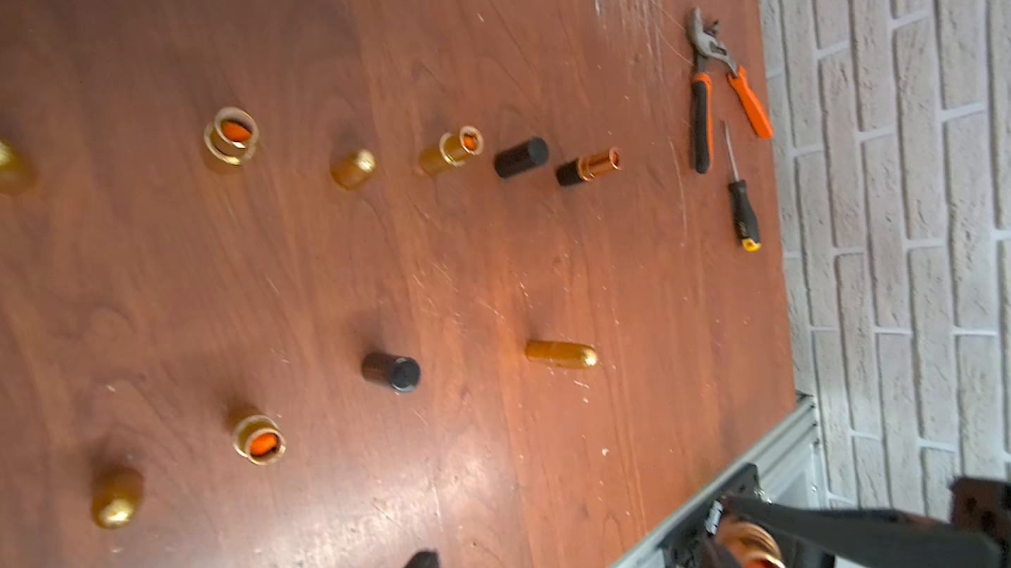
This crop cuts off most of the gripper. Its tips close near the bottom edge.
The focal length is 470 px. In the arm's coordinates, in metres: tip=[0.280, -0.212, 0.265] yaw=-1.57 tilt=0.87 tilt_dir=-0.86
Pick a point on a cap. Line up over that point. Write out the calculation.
Cap: pixel (522, 157)
Going straight down, the gripper lands at: (291, 403)
Gap right in the image ≈ 0.140 m
Gap up in the image ≈ 0.162 m
Image right, in the arm's axes = (cos(yaw), sin(yaw)) = (cos(-1.57), sin(-1.57)) = (0.001, -1.000)
Image up, in the arm's axes = (-sin(yaw), cos(yaw)) = (1.000, 0.001)
Move = gap right · image right + gap up · image up = 0.140 · (0.001, -1.000) + 0.162 · (1.000, 0.001) = (0.162, -0.140) m
New position = tip + move = (0.280, -0.212) + (0.162, -0.140) = (0.442, -0.352) m
Length of the move = √(0.162² + (-0.140)²) = 0.214 m
Already lined up (within 0.02 m)? 0.214 ≥ 0.02, so no
